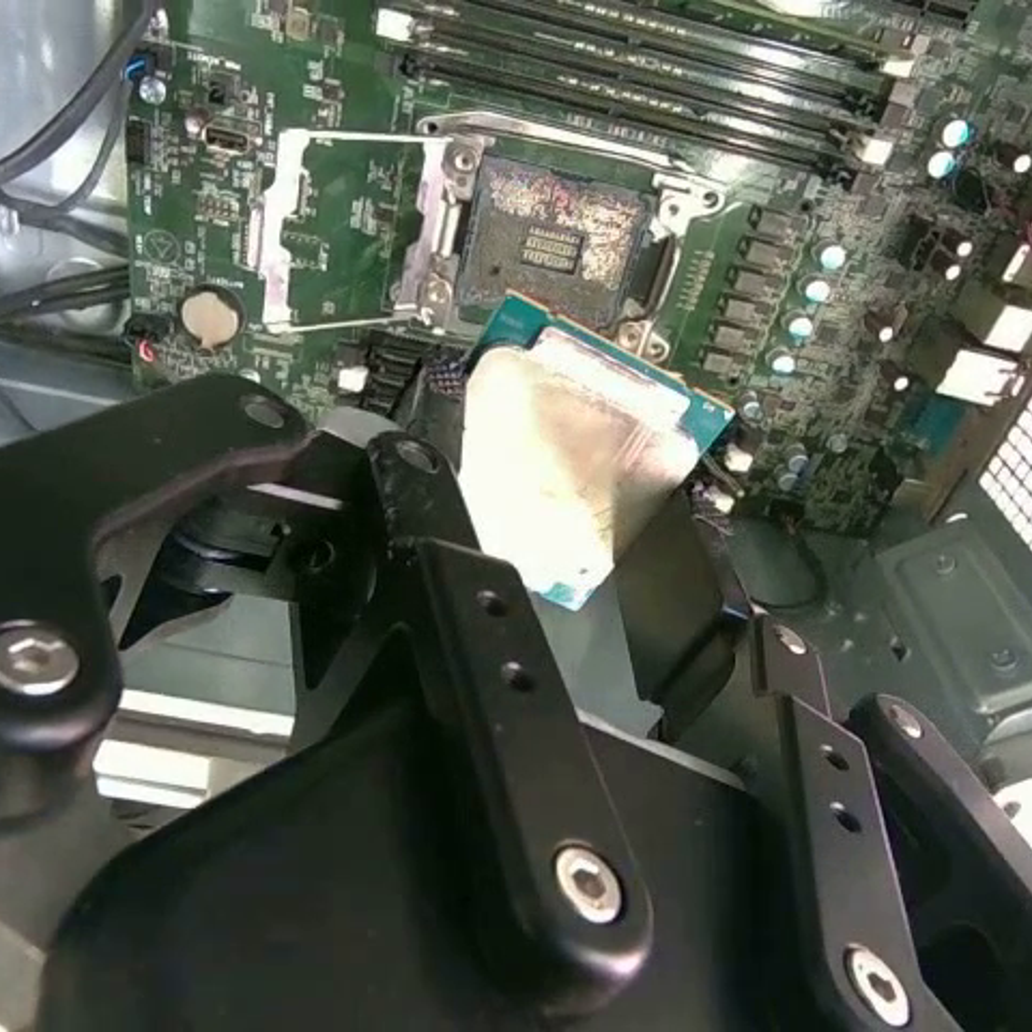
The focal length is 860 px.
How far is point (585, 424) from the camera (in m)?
0.141
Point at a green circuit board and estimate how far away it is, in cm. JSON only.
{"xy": [302, 134], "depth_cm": 23.1}
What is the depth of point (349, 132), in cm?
27.0
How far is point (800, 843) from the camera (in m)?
0.078
